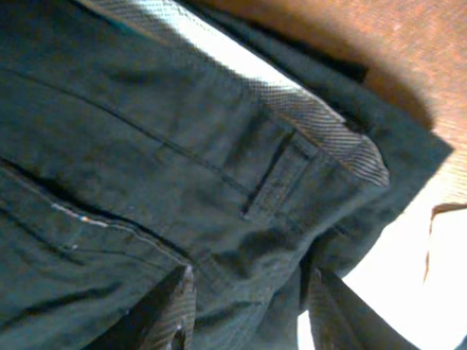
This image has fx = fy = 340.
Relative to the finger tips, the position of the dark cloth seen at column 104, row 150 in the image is higher.
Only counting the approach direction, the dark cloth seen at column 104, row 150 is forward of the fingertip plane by 3.9 inches.
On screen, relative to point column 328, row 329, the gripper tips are higher.
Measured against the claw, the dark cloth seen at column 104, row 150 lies left.
